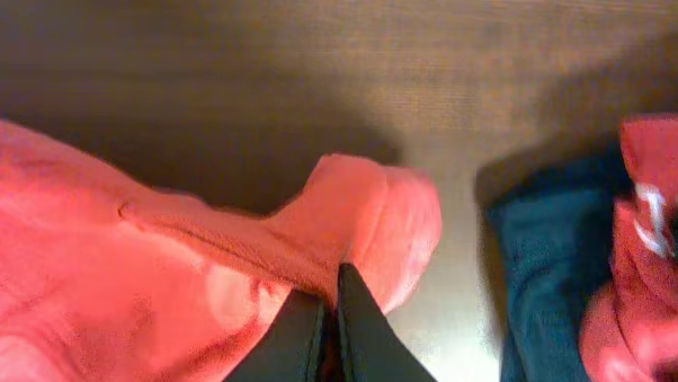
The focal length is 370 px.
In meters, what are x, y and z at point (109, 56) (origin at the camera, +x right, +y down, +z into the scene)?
(-0.207, -0.121, 0.321)

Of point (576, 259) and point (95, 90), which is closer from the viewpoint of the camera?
point (576, 259)

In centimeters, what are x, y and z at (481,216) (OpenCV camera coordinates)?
(11.8, 2.1, 30.7)

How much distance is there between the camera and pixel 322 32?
0.309 metres

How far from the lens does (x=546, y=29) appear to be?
0.979 ft

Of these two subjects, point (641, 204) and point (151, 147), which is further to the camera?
point (151, 147)

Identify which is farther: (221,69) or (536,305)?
(221,69)

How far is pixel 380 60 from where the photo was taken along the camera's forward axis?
0.307m

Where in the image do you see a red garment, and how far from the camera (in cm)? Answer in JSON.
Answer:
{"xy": [648, 267], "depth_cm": 23.0}

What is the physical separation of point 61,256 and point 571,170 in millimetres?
433

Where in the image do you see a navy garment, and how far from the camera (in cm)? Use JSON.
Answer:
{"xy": [546, 281], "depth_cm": 26.8}

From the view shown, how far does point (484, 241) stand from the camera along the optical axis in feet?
1.008

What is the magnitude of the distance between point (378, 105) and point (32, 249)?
333 mm

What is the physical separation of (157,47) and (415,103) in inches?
9.14

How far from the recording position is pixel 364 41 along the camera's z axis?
1.008 feet

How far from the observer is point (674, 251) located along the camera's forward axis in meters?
0.220

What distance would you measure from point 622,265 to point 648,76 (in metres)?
0.160

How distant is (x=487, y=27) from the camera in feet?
0.988

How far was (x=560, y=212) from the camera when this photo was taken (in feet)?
0.870
